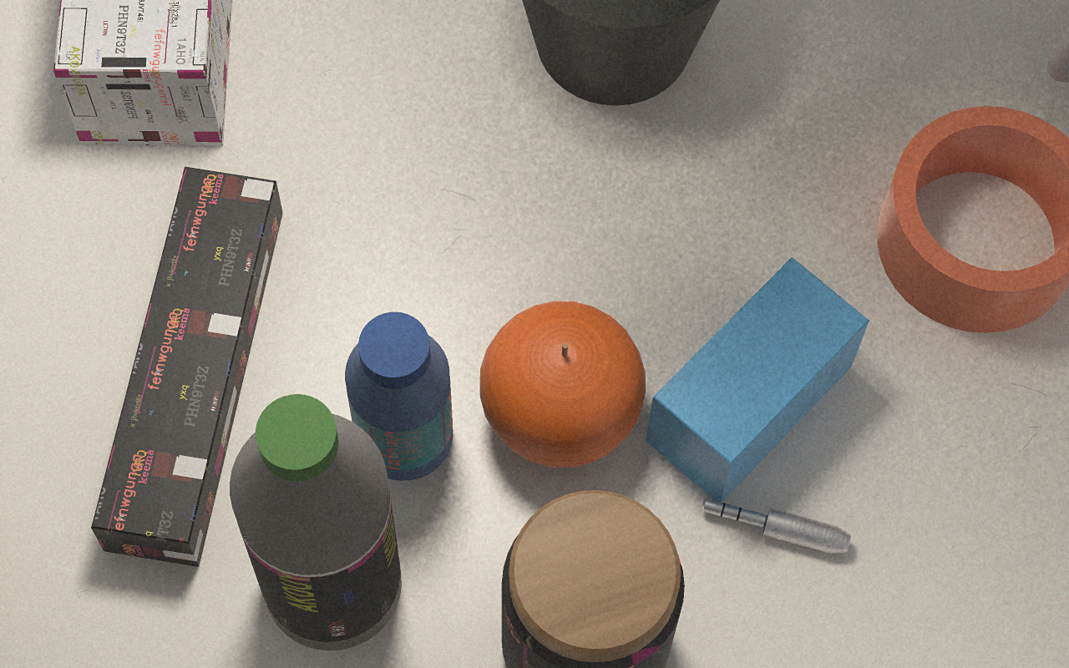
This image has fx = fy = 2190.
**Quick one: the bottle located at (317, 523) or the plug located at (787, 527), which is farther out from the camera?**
The farther one is the plug.

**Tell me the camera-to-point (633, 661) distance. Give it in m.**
0.88 m from the camera.

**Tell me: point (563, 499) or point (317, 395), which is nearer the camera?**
The nearer one is point (563, 499).

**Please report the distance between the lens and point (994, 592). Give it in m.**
Estimated at 0.99 m.

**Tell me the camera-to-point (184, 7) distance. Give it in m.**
1.02 m, roughly.

